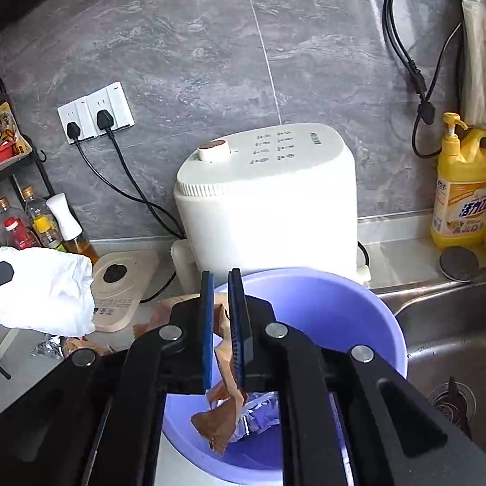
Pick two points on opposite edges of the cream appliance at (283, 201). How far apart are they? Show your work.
Physical size ≈ 18.3 cm
Edge pixels: (175, 201), (357, 201)
Apparent size = 357 − 175 = 182 px
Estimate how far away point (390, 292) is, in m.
0.358
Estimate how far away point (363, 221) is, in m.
0.465
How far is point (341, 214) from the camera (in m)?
0.248
